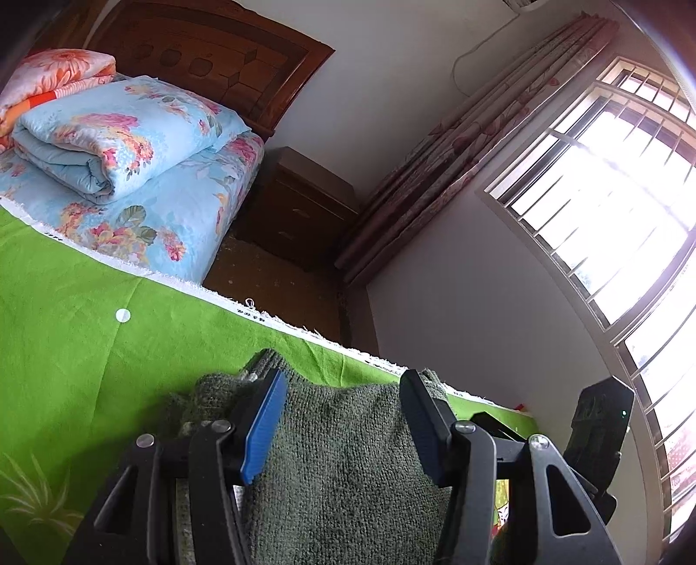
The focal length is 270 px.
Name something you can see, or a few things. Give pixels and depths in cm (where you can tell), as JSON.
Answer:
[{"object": "grey-green knitted garment", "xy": [343, 456], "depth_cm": 12.4}, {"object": "green printed sheet", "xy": [109, 347]}, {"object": "barred window", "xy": [600, 183]}]

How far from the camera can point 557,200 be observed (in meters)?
0.714

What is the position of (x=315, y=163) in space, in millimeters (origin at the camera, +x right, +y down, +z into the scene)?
(-150, -793, 1359)

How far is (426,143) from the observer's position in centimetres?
114.0

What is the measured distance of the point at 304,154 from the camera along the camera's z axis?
131.4cm

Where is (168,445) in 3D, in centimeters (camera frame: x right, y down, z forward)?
(-5.6, 4.6, 6.4)

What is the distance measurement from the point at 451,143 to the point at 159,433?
1.355 metres

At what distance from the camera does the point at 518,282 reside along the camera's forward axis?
2.412 ft

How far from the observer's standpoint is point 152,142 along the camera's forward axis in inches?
15.52

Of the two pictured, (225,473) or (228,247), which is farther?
(228,247)

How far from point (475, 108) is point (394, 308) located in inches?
43.63

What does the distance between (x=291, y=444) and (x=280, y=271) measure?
49.71 inches

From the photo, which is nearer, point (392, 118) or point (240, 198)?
point (240, 198)

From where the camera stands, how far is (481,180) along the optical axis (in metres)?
1.004

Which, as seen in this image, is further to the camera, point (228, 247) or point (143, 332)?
point (228, 247)

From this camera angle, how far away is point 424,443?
3.07 inches

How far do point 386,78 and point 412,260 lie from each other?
39.41 inches

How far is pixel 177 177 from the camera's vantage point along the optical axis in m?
0.548
